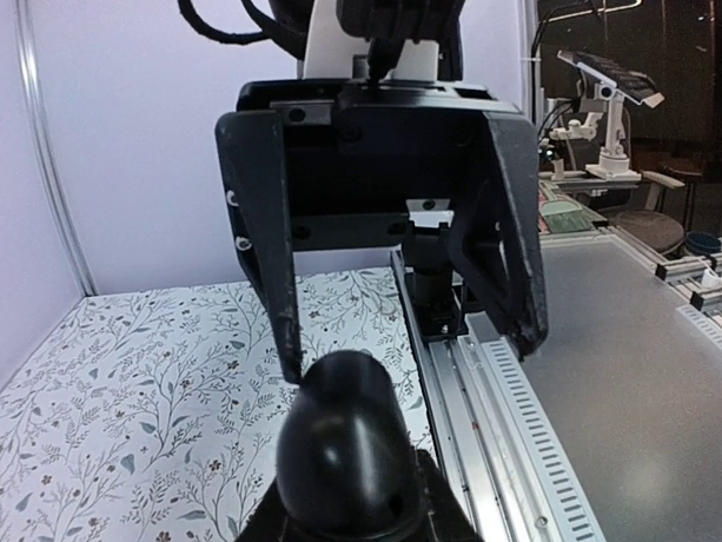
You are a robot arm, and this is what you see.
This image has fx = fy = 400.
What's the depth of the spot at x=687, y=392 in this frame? roughly 15.0 inches
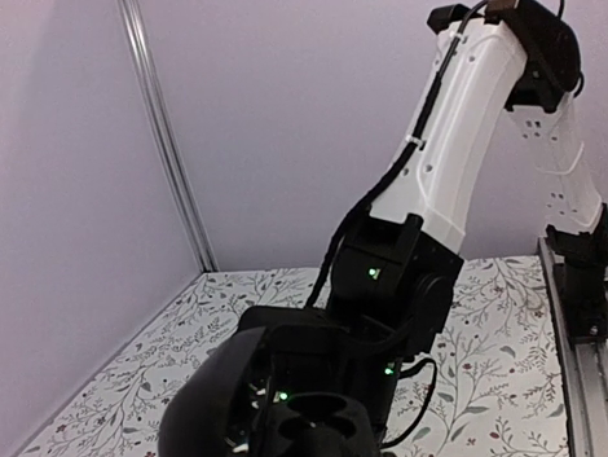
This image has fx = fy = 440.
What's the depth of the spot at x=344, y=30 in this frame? roughly 28.6 inches
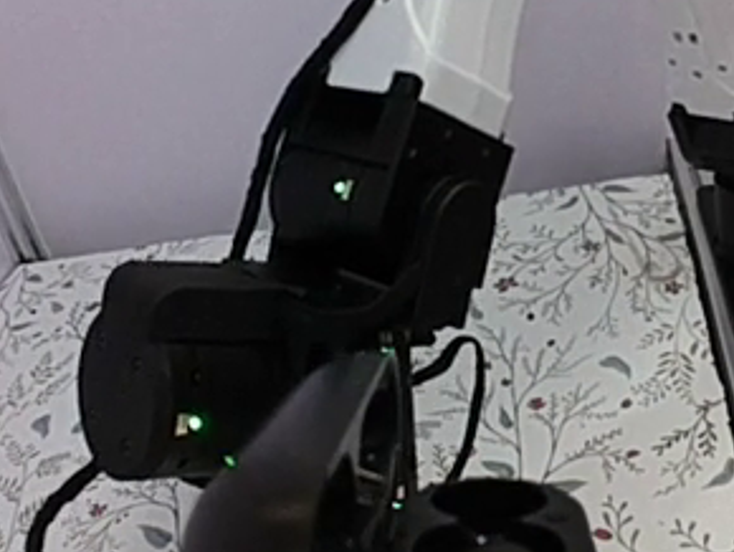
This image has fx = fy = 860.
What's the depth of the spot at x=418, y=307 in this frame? roughly 11.7 inches
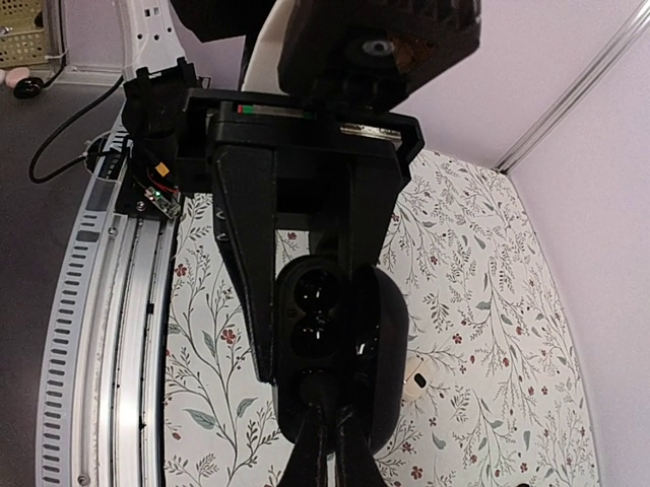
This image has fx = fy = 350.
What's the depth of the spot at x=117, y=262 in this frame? roughly 13.4 inches
